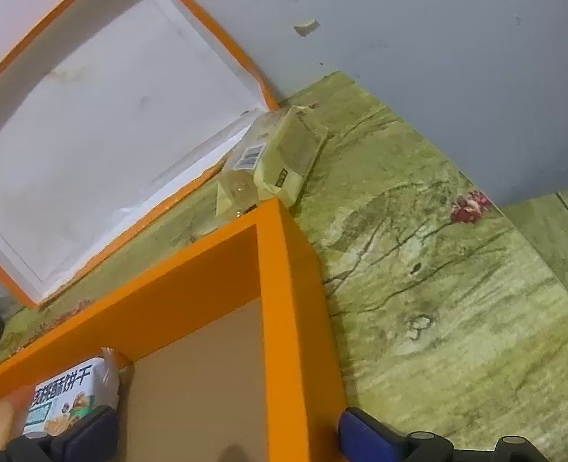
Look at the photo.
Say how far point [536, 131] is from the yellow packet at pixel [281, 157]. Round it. 20 inches.
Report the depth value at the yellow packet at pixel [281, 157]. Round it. 13 inches.
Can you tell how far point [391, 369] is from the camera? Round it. 7 inches.
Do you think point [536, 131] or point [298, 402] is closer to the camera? Point [298, 402].
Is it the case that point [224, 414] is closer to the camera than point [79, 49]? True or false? True.
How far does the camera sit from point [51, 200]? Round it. 19 inches.
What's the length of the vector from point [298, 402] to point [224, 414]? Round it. 3 inches.
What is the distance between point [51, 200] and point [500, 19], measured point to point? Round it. 27 inches.
